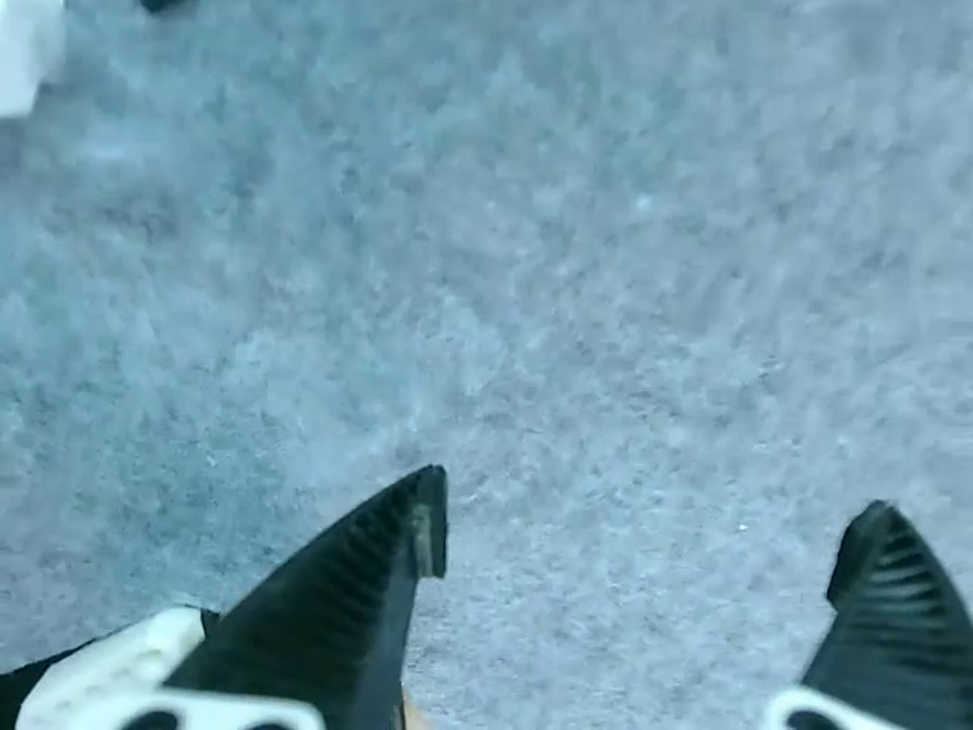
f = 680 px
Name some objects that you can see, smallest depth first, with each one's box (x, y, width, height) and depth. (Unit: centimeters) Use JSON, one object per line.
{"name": "small black object", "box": [801, 502, 172, 228], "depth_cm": 8.3}
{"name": "small black object", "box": [164, 465, 283, 265], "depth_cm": 8.7}
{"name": "white object", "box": [0, 0, 65, 119], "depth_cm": 13.9}

